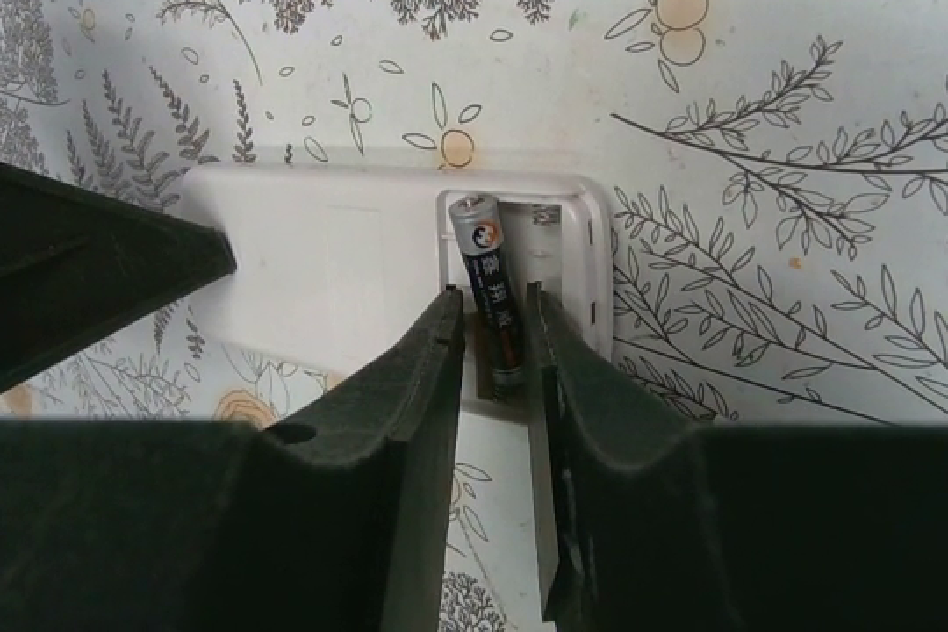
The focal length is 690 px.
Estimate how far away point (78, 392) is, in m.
0.291
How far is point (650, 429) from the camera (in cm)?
7.7
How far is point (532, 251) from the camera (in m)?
0.154
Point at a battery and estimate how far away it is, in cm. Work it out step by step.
Position in the image: (476, 222)
Endpoints: (471, 195), (508, 392)
Size in pixels = sqrt((508 - 471)**2 + (392 - 195)**2) = 200 px
Physical size ~ 4.4 cm
Depth = focal length * physical size / size in pixels = 690 * 4.4 / 200 = 15.2 cm
